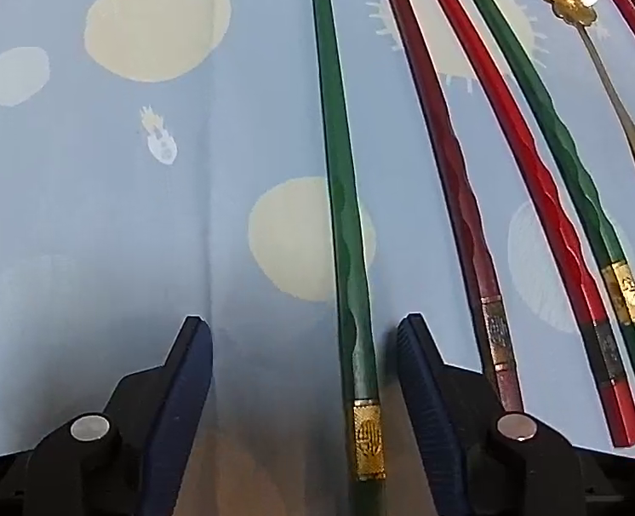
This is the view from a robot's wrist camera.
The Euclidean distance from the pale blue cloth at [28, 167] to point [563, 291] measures 16.0 centimeters.
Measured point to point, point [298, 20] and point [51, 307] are 12.0 centimeters apart.
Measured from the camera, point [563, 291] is 14.2 centimeters away.
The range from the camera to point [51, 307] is 12.4 centimeters.
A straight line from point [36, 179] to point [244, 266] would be 6.6 centimeters long.
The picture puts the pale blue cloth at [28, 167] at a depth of 13.5 centimeters.
